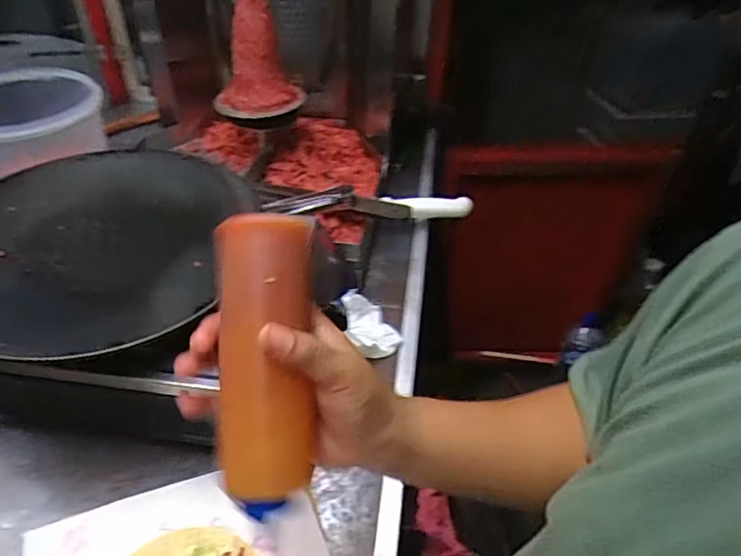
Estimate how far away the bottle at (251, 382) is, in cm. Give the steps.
Endpoints: (264, 214), (267, 503)
Actual size ≈ 17.9 cm
Size in the image = sqrt((267 - 264)^2 + (503 - 214)^2) = 289 px
Focal length ≈ 560 px
Depth = focal length * actual size / size in the image = 560 * 17.9 / 289 = 34.7 cm
